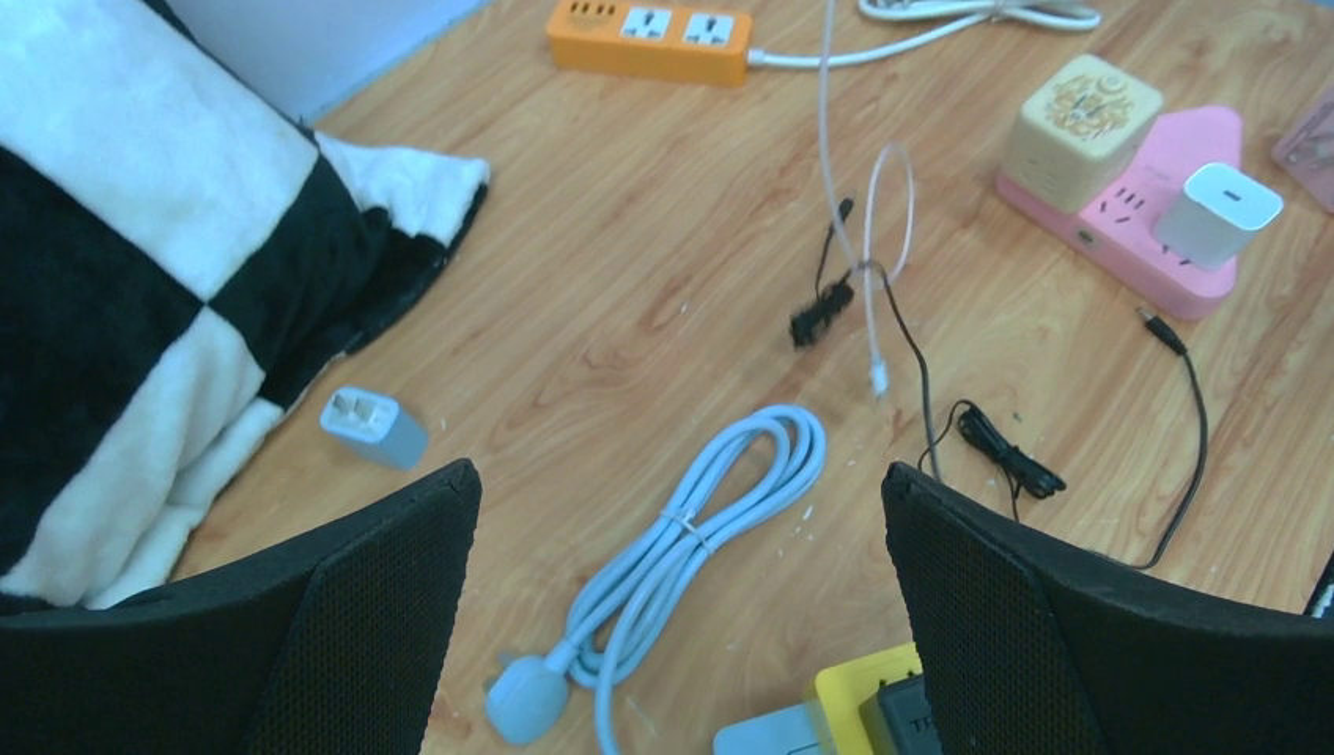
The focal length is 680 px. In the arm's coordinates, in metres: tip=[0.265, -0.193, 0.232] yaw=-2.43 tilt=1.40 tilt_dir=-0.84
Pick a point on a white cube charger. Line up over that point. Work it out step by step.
White cube charger: at (1224, 205)
Spot straight below the gripper: (722, 642)
Gap right in the image ≈ 0.267 m
Gap up in the image ≈ 0.204 m
Image right, in the arm's axes = (cos(yaw), sin(yaw)) = (cos(-2.43), sin(-2.43)) = (-0.757, -0.653)
Image up, in the arm's axes = (-sin(yaw), cos(yaw)) = (0.653, -0.757)
Move = gap right × image right + gap up × image up = 0.267 × (-0.757, -0.653) + 0.204 × (0.653, -0.757) = (-0.069, -0.329) m
New position = tip + move = (0.265, -0.193) + (-0.069, -0.329) = (0.196, -0.522) m
Distance to move = √((-0.069)² + (-0.329)²) = 0.336 m
Lined up before moving (within 0.02 m)? 0.336 ≥ 0.02, so no
